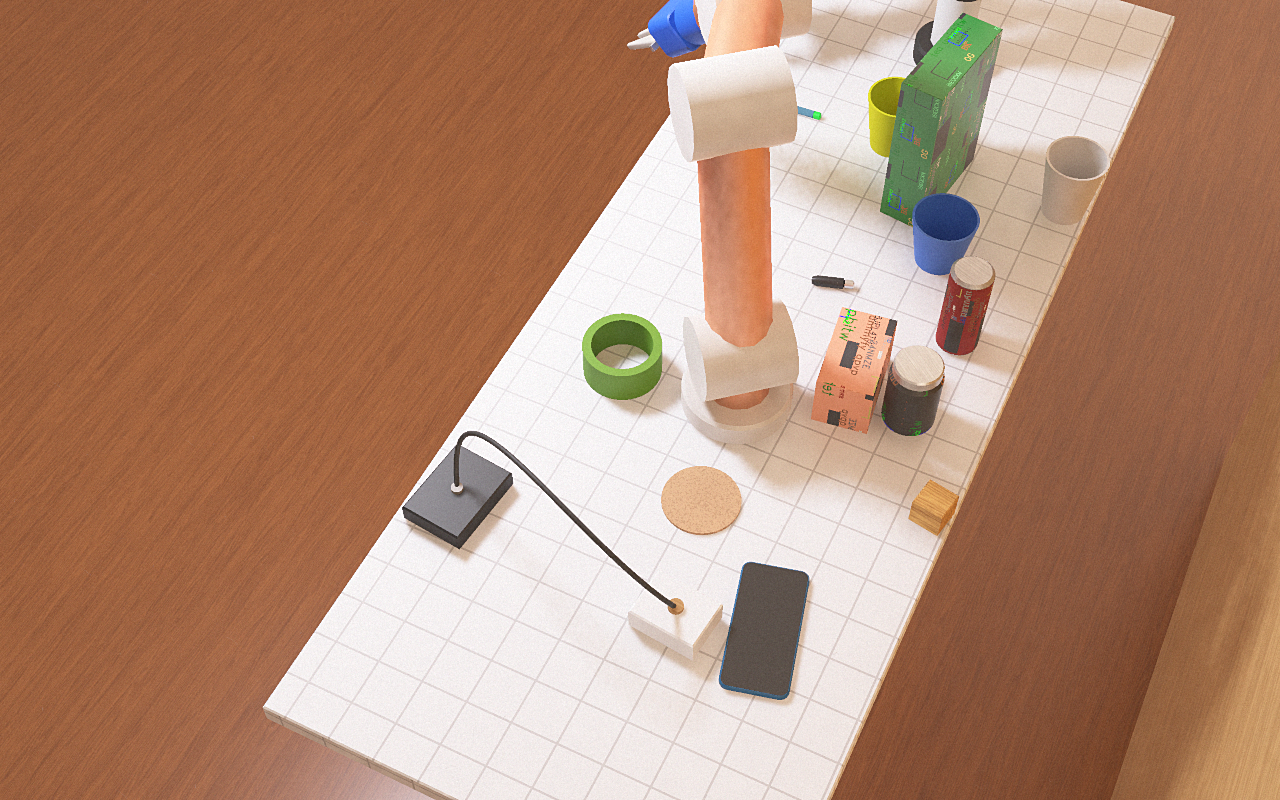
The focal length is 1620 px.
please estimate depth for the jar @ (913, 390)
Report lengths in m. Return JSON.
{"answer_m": 1.87}
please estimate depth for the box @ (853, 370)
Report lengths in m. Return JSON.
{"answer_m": 1.90}
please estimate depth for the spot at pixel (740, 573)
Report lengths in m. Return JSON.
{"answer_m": 1.83}
